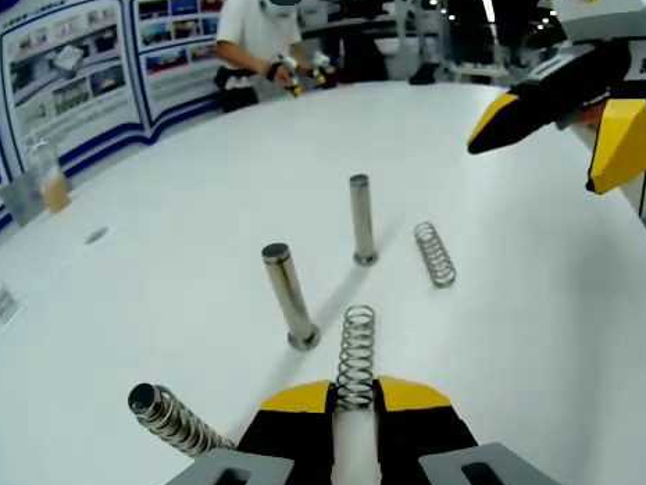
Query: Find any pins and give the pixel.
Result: (292,298)
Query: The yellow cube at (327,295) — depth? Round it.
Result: Not visible.
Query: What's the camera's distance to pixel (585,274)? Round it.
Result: 14 centimetres.
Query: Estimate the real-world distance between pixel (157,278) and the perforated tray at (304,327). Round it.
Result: Can't see any perforated tray.
